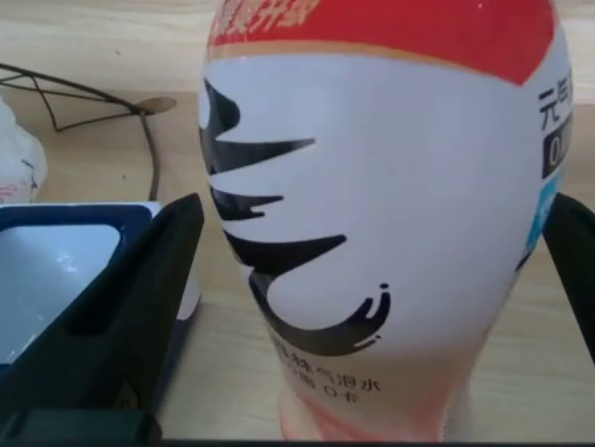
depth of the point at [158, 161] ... 16.0 inches
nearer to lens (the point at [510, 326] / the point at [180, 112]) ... the point at [510, 326]
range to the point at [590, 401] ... 7.1 inches
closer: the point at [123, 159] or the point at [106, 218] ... the point at [106, 218]
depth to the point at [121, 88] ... 20.5 inches
